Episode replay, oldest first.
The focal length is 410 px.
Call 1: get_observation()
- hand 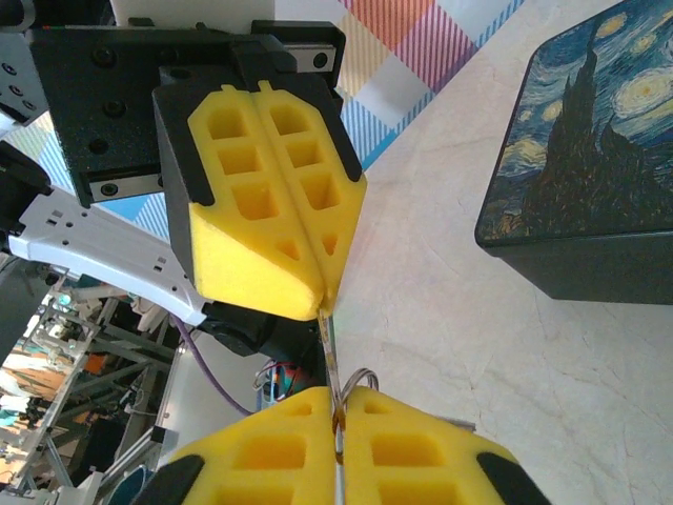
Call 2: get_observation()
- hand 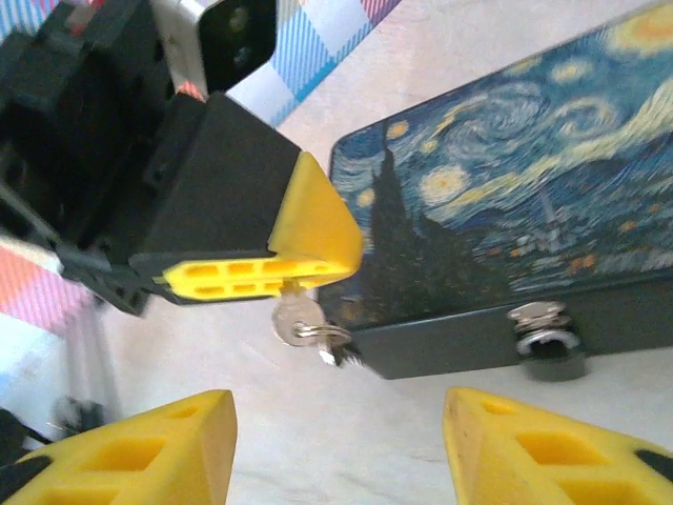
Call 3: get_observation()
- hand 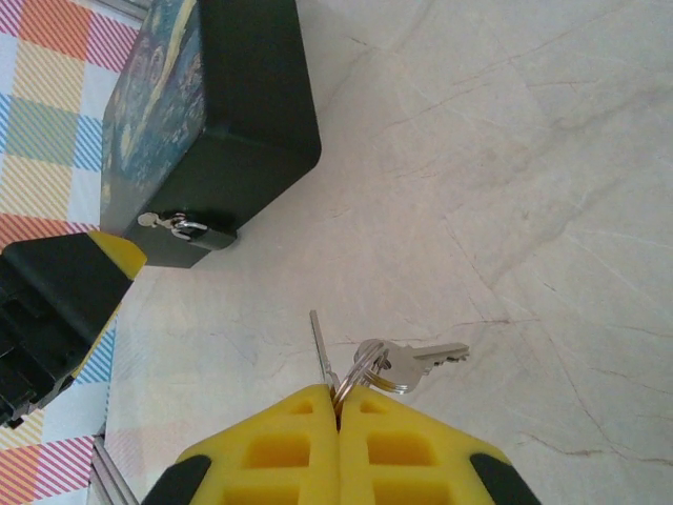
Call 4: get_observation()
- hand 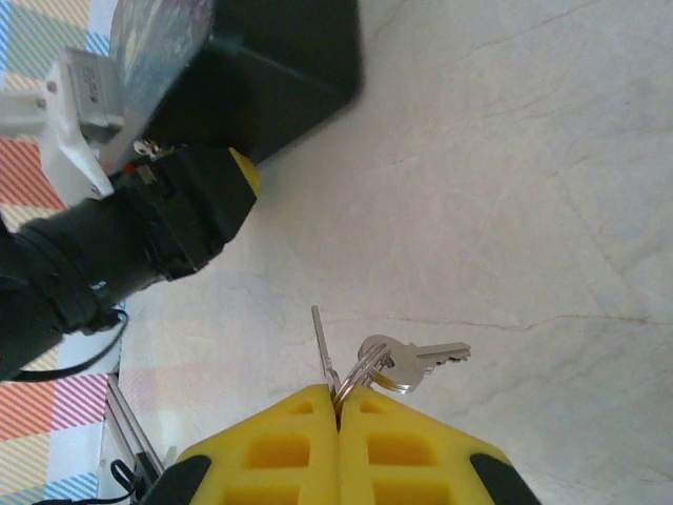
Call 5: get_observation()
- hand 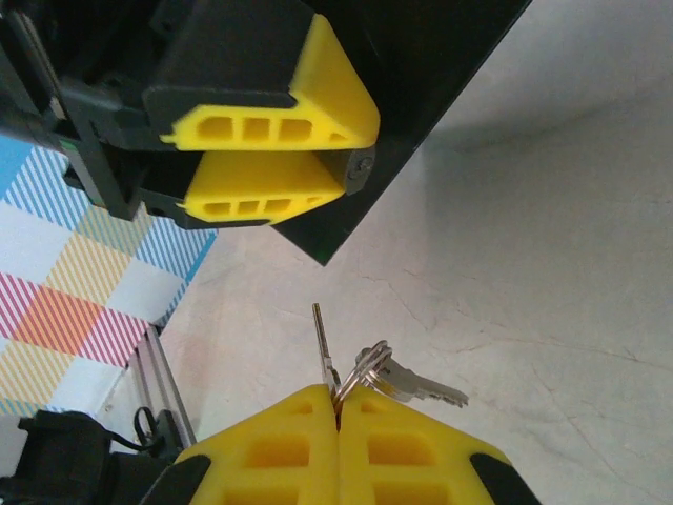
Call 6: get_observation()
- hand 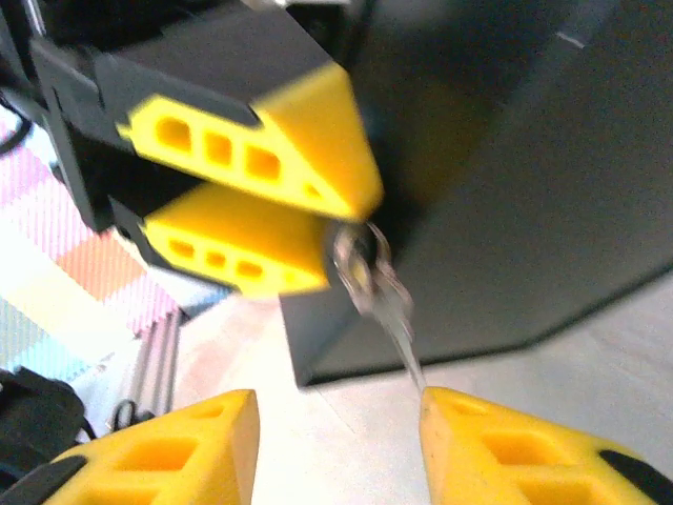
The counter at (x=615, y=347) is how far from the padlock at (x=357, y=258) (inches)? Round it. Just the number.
9

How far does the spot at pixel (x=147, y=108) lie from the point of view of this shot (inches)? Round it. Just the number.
4

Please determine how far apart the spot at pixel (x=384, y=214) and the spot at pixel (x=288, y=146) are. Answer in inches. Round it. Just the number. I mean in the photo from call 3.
3

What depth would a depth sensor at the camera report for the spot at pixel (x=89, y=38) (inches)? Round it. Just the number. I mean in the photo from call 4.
23

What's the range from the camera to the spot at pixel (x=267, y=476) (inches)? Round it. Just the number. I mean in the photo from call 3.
2

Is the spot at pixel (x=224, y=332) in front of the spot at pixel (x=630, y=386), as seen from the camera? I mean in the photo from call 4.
No.

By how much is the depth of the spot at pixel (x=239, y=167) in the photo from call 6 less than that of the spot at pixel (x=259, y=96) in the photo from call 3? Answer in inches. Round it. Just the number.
6

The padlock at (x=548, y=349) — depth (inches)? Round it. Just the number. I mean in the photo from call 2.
8

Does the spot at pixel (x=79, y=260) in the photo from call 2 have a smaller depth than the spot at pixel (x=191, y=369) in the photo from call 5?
Yes.

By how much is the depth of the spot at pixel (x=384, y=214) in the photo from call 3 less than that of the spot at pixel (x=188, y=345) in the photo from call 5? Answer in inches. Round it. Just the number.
12

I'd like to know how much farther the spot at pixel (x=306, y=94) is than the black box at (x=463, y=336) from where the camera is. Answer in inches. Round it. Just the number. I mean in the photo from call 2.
17

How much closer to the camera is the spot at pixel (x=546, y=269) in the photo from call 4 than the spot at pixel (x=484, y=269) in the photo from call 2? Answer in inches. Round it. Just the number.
2

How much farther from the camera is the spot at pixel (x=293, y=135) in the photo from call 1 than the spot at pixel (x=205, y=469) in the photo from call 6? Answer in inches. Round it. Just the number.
2

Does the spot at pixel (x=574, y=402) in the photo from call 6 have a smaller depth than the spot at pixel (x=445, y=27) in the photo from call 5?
No.

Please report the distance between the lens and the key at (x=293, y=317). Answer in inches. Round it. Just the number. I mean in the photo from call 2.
5

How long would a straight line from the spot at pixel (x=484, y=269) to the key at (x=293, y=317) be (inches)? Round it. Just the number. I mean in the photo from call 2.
5

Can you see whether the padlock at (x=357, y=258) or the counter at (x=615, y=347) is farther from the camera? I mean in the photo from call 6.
counter

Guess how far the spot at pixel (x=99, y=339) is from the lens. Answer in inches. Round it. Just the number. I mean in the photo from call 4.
26

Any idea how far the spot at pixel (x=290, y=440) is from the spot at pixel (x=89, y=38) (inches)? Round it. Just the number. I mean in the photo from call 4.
28

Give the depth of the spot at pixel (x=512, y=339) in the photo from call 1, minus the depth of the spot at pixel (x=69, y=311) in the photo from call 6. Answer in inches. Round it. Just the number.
-12

